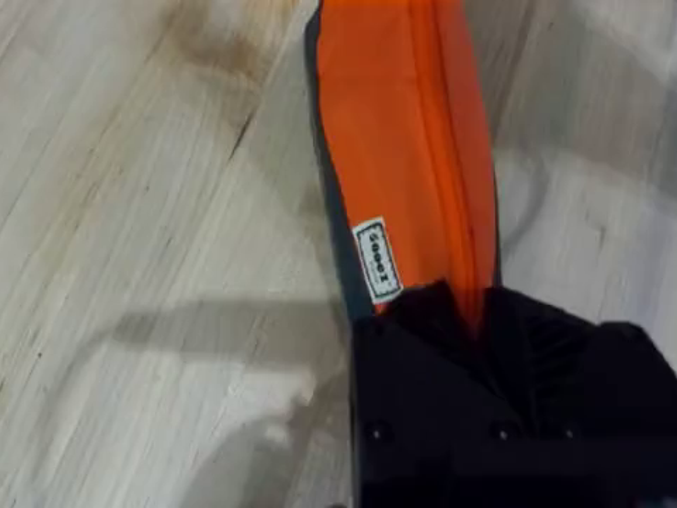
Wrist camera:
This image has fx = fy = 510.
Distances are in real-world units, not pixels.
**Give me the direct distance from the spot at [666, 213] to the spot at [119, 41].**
330 mm.

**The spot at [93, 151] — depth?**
277 mm.

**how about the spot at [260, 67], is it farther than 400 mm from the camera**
No.

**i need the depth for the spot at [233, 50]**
298 mm.

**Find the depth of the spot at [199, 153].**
282 mm.

